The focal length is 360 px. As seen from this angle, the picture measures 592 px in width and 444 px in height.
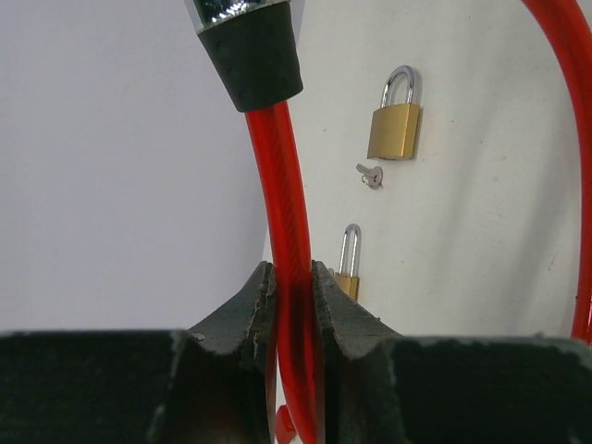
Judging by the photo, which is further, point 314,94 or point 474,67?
point 314,94

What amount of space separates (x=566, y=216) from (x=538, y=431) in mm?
176

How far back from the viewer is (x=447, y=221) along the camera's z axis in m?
0.236

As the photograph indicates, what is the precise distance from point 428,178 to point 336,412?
0.722ft

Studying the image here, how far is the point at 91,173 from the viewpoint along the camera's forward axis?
1.655 feet

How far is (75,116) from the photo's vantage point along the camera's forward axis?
0.479 meters

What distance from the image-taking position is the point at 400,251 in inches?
10.90

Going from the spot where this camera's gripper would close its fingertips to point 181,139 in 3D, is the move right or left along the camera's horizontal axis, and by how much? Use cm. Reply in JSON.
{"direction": "left", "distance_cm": 16.9}

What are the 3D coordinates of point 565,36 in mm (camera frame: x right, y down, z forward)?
(102, -71, 136)

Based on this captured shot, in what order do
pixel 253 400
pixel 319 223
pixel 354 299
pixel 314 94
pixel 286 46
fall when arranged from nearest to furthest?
pixel 253 400 < pixel 286 46 < pixel 354 299 < pixel 319 223 < pixel 314 94

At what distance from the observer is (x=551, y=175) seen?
17.5 centimetres

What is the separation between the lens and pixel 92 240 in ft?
1.739

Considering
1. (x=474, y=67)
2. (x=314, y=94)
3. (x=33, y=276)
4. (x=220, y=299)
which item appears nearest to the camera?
(x=474, y=67)

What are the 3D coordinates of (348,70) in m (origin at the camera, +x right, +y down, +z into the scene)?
(0.053, -0.160, 0.372)

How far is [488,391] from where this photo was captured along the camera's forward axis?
0.031 meters

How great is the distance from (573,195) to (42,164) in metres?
0.570

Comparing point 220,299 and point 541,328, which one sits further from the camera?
point 220,299

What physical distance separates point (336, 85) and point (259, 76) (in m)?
0.329

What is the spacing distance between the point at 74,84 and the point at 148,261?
0.873 feet

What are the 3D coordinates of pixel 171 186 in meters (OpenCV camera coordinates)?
(-0.188, -0.059, 0.547)

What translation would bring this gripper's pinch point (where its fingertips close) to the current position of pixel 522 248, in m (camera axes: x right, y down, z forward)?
(0.117, -0.006, 0.037)

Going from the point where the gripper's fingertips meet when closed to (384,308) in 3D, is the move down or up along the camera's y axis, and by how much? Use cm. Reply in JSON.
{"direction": "down", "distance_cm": 4.8}

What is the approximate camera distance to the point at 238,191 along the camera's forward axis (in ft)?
1.914

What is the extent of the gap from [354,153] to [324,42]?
17.1 cm

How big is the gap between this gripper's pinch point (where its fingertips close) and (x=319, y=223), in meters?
0.262

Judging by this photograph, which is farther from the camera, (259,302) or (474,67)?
(474,67)

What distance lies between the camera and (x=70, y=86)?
46.7 centimetres
